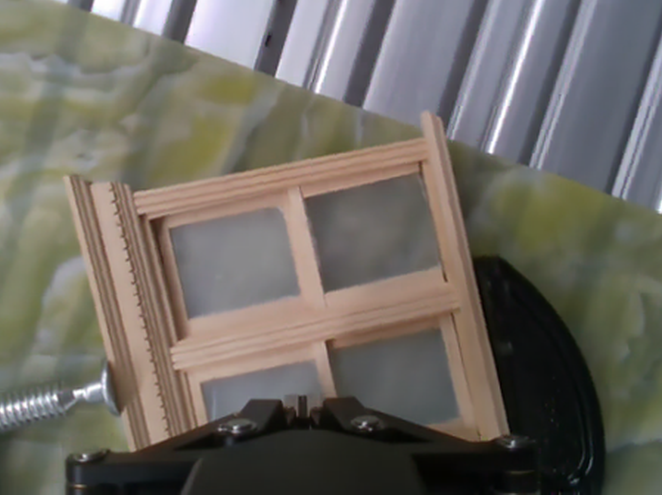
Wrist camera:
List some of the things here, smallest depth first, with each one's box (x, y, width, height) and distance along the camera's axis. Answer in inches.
- black plastic base: [473, 258, 131, 236], 10.6 in
- miniature wooden window: [68, 115, 439, 334], 11.0 in

